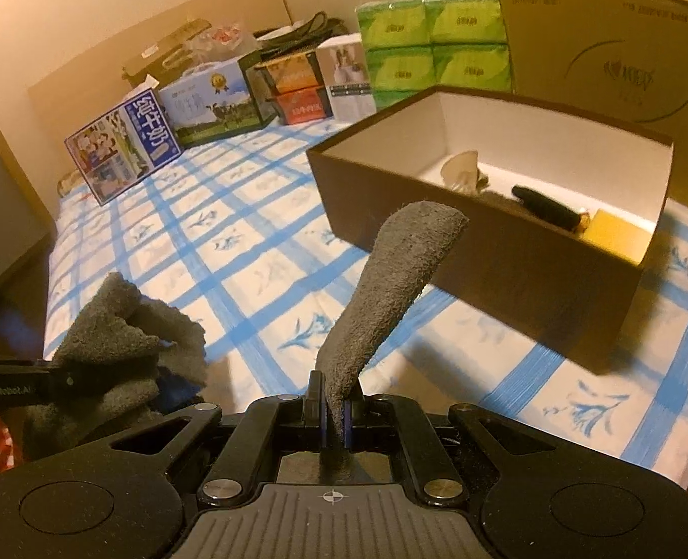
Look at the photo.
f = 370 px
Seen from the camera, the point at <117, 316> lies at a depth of 9.5 in.
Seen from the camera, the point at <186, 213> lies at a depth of 25.4 in.
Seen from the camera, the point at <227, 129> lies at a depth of 36.5 in.
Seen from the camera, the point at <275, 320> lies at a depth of 15.3 in.
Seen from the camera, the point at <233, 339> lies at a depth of 15.0 in.
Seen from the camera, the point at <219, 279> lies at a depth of 18.4 in.
